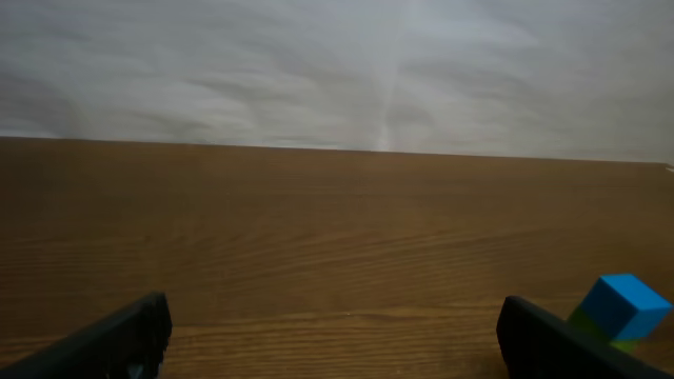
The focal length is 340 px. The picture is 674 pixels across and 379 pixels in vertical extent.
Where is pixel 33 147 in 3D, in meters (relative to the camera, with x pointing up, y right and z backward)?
(0.066, -0.462, -0.527)

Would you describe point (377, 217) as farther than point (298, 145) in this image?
No

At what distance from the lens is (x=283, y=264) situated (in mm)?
370

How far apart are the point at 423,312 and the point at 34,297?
0.35m

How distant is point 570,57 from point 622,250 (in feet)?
1.30

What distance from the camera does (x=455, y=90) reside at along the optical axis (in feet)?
2.15

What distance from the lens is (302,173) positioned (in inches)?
22.23

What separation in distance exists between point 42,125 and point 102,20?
0.21 m

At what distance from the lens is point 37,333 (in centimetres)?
26.5

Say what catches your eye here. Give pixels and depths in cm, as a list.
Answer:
- wooden desk [315, 232]: 42.8 cm
- blue cube [623, 305]: 19.9 cm
- pale wall [315, 73]: 59.5 cm

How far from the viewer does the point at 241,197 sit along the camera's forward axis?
47.8 centimetres

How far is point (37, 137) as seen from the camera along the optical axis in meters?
0.56

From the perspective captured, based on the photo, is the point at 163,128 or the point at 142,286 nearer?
the point at 142,286

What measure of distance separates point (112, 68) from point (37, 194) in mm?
227

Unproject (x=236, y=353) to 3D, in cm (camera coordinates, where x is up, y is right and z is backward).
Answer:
(-13.0, -7.4, -27.1)

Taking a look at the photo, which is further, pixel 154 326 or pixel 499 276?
pixel 499 276

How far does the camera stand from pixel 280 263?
0.37 meters

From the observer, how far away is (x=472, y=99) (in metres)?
0.67
